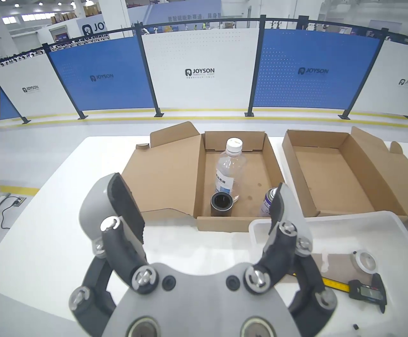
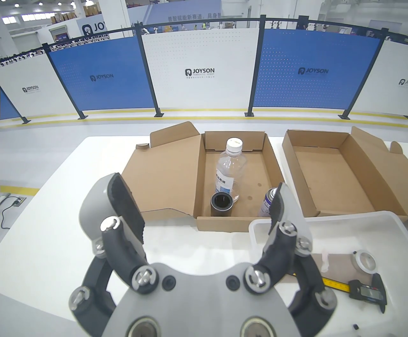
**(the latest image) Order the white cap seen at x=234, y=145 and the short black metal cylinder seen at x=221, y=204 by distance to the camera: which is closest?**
the white cap

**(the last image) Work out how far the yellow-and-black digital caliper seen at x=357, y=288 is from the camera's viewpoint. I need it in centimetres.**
25.1 centimetres

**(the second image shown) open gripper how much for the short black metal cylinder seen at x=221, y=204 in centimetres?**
5.0 centimetres

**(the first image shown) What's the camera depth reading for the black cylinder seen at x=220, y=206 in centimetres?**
35.2 centimetres

